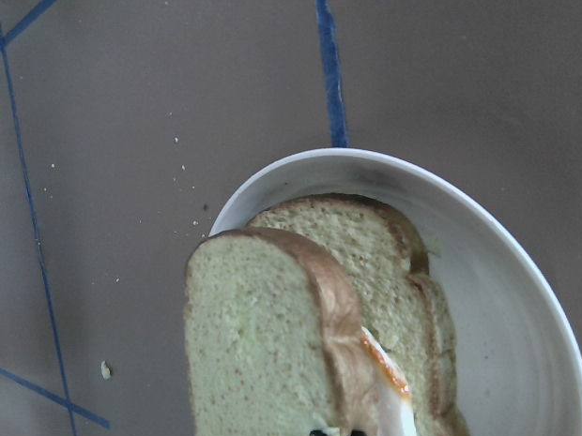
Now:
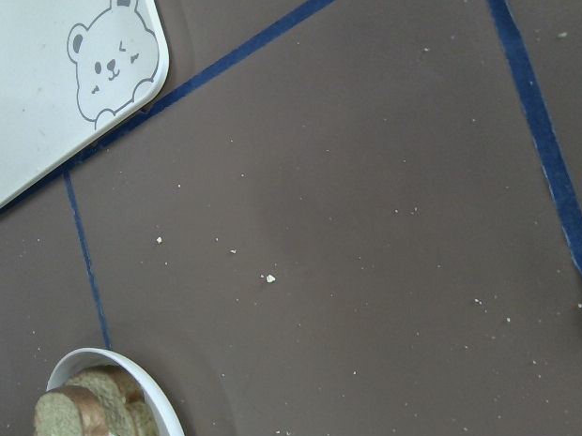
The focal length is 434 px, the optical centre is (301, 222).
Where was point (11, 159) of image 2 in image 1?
out of view
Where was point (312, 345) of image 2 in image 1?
out of view
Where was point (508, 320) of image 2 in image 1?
out of view
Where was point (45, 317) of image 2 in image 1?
[200, 113]
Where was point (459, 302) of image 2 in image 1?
out of view
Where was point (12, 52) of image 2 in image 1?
out of view
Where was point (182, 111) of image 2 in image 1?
out of view
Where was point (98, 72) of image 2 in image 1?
out of view
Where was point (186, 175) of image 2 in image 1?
out of view
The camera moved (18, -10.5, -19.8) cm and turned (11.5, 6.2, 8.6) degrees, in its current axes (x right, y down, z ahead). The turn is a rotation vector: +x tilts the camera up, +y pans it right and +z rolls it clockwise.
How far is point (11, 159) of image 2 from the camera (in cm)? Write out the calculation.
In image 1: out of view, so can't triangulate
Depth by eye ≈ 47.7 cm
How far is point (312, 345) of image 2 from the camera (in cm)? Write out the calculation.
In image 1: out of view, so can't triangulate
Depth by eye ≈ 30.0 cm
